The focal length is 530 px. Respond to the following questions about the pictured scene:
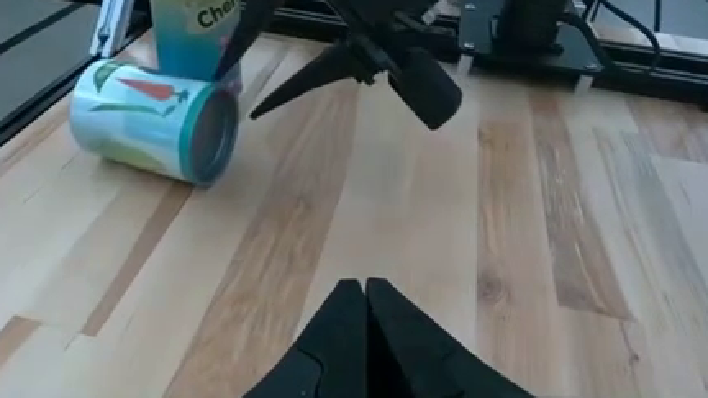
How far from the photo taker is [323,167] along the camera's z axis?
0.368 m

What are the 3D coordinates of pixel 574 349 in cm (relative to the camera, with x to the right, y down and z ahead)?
(10.9, 7.5, 27.3)

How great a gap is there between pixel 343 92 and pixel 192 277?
0.776ft

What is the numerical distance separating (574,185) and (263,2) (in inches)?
9.61

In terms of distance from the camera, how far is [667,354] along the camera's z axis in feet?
0.910

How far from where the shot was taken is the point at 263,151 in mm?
376

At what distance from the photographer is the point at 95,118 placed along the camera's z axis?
1.023 feet

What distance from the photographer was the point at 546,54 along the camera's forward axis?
498 millimetres

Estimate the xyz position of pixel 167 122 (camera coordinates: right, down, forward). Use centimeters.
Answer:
(-10.7, -4.4, 30.0)

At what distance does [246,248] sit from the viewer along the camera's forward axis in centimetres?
29.9

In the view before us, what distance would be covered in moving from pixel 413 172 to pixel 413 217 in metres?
0.047

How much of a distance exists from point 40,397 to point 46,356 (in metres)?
0.021

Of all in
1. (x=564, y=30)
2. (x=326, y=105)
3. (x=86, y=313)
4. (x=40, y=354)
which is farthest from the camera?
(x=564, y=30)

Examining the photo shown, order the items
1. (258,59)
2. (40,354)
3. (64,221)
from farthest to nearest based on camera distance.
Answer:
(258,59)
(64,221)
(40,354)

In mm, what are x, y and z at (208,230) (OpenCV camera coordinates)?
(-85, 18, 307)

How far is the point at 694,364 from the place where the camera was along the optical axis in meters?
0.275

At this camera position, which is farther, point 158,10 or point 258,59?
point 258,59

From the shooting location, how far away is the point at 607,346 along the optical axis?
27.7 cm

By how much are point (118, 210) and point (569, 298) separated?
0.864 ft

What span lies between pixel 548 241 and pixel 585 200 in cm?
5.9

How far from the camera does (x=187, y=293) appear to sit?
26.9 cm

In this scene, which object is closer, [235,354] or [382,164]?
[235,354]

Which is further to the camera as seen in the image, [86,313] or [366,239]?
[366,239]
